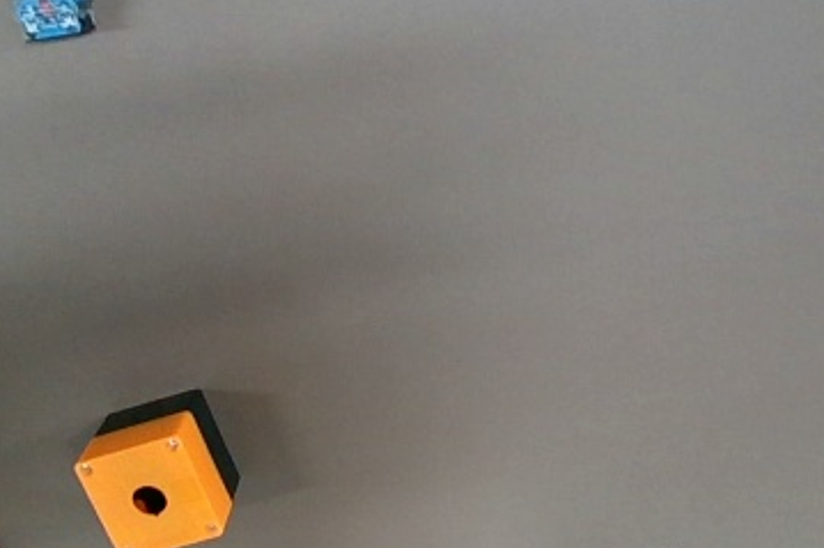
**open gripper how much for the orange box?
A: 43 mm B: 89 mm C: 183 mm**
B

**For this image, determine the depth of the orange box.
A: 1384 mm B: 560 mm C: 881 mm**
B

